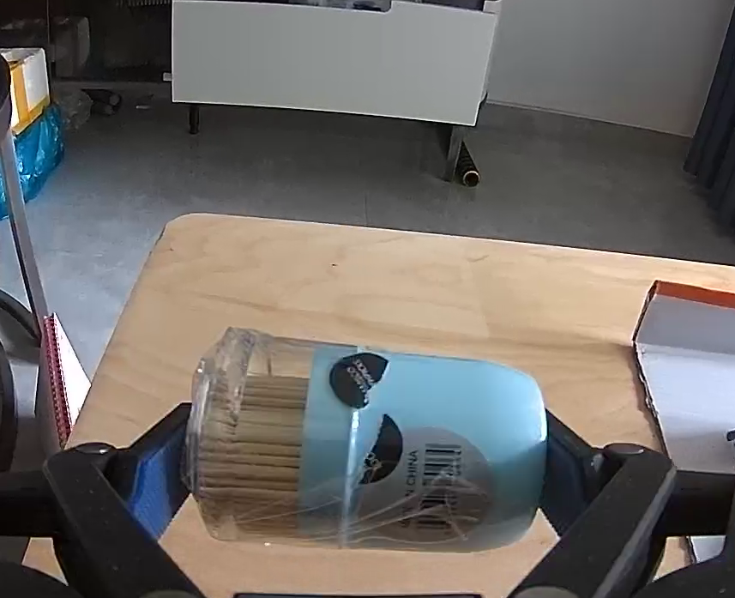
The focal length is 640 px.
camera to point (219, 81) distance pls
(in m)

~1.116 m

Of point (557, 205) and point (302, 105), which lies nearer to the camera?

point (302, 105)

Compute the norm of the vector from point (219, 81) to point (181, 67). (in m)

~0.076 m

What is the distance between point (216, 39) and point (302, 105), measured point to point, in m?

~0.206 m

